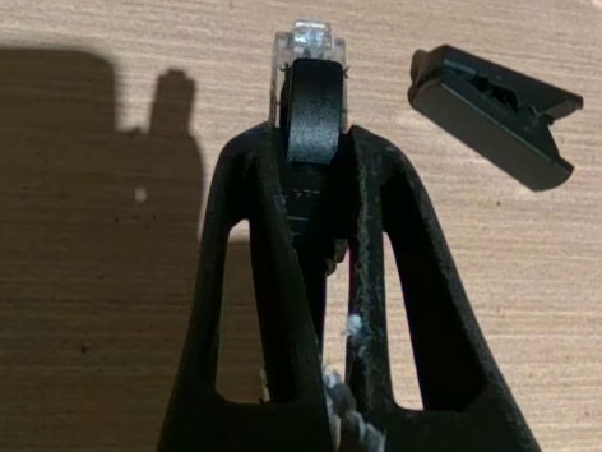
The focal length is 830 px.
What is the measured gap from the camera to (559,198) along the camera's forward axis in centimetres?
30.9

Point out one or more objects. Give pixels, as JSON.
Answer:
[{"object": "ethernet cable", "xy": [311, 92]}]

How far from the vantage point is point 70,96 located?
0.844 ft

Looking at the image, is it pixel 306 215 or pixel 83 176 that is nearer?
pixel 306 215

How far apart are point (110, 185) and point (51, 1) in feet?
0.209

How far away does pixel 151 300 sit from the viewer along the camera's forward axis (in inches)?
9.92

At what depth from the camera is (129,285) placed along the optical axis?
0.824ft

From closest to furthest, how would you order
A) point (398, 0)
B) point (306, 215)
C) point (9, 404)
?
point (306, 215)
point (9, 404)
point (398, 0)

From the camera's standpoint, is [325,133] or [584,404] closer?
[325,133]

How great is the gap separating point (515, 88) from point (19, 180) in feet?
0.542

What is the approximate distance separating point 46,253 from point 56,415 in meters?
0.048

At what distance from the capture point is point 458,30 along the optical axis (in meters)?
0.309

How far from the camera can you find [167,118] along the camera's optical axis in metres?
0.266

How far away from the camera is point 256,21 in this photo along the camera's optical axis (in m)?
0.283

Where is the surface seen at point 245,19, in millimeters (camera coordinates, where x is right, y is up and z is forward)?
(-20, 71, 282)

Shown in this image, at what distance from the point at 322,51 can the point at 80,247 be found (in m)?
0.138

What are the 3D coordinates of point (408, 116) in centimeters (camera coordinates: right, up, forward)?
(3.7, 3.9, 29.4)

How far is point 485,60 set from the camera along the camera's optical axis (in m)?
0.281
